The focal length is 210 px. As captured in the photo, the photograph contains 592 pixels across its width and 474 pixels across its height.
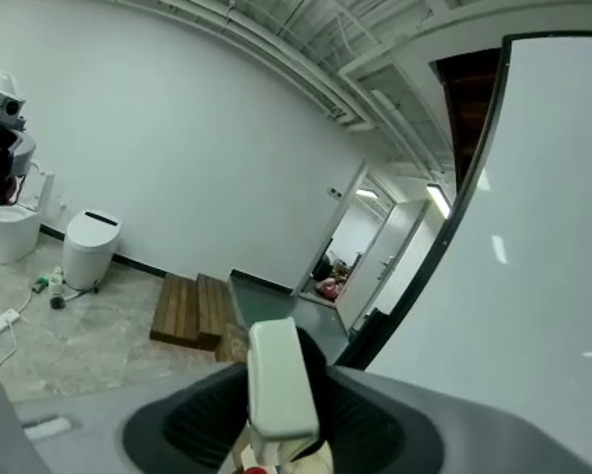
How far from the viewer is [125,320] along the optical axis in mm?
1218

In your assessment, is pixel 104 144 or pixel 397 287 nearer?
pixel 104 144

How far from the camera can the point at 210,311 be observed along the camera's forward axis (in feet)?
5.465

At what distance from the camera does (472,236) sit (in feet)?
0.671

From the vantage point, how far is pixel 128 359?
0.949 meters

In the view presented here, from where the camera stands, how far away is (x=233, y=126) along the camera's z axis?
2.031 m

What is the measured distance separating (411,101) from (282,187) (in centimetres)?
163.6

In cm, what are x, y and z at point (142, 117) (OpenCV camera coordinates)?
(-147.6, -122.5, 164.1)

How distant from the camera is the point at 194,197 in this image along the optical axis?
6.703ft

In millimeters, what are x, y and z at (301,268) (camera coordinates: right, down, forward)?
(77, 422, 2807)

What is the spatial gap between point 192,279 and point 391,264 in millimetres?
2437

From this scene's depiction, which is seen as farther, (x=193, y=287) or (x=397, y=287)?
(x=397, y=287)

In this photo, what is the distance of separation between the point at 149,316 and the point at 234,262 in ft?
3.779

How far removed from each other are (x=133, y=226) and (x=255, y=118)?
1.717m

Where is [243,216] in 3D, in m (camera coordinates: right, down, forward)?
(-0.589, -0.232, 2.307)

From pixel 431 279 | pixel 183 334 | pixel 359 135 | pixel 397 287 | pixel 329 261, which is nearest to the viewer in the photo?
pixel 431 279

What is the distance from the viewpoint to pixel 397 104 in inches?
70.84

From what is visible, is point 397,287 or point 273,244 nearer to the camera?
point 273,244

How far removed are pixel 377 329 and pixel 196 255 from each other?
2299 millimetres

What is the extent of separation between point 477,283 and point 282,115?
97.67 inches

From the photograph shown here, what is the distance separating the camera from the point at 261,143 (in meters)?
2.189

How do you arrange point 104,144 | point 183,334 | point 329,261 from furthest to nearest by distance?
point 329,261 → point 104,144 → point 183,334

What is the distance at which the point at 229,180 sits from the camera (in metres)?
2.152
